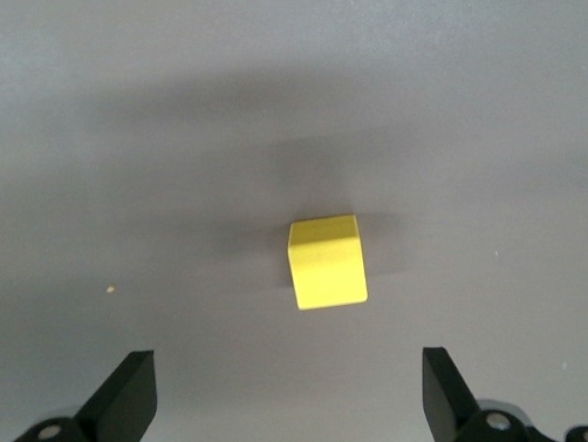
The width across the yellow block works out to 2.0 in.
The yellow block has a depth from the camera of 12.2 in.
